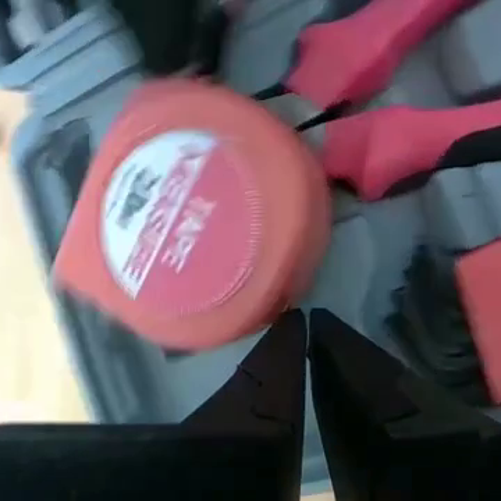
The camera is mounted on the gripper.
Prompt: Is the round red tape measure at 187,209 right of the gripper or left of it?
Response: left

